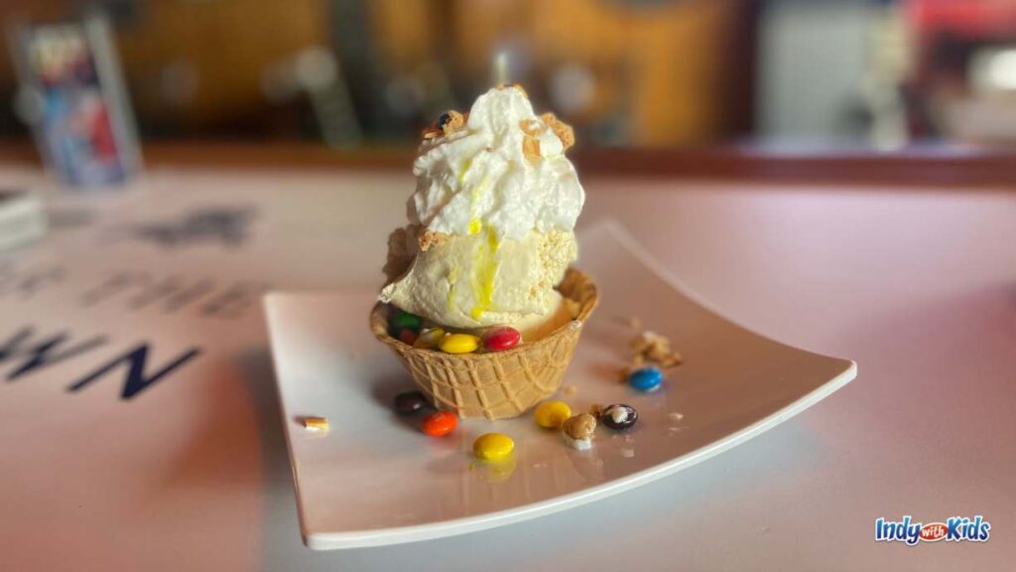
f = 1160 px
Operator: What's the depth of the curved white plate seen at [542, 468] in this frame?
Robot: Approximately 359 millimetres.
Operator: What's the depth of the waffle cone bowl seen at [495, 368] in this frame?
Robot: Approximately 385 millimetres.
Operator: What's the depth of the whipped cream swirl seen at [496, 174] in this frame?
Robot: Approximately 392 millimetres.
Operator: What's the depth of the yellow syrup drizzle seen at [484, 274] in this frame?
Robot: Approximately 389 millimetres.
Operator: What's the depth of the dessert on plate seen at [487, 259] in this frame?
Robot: Approximately 389 millimetres.
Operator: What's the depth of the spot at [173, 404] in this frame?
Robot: Approximately 430 millimetres.
